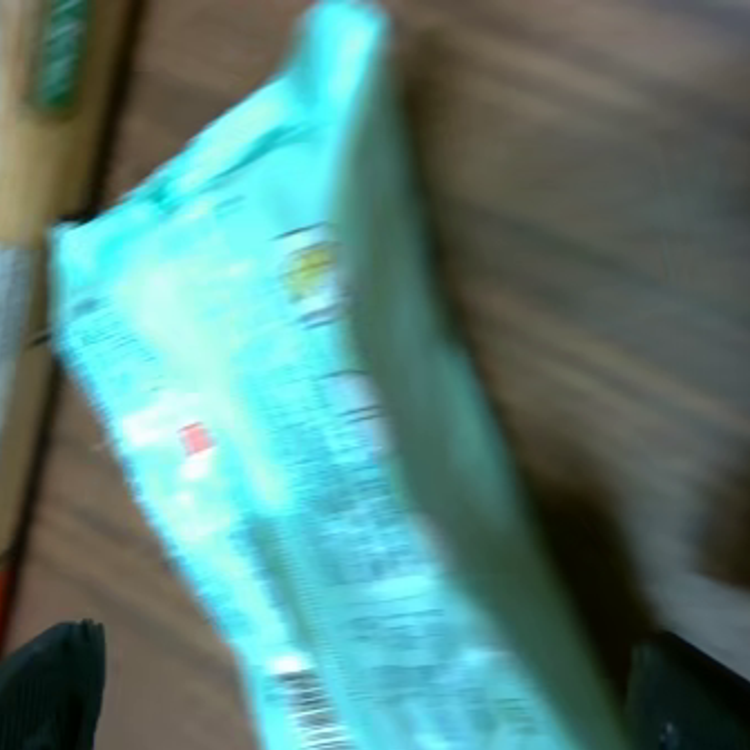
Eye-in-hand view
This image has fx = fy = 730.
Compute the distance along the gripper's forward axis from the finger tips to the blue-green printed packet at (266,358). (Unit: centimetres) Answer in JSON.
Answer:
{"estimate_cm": 2.7}
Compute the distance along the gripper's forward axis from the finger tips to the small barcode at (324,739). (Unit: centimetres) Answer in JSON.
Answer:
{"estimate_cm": 2.0}
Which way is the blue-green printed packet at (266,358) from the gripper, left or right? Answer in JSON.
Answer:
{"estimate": "left"}
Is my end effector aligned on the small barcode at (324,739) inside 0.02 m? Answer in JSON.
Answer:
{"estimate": false}
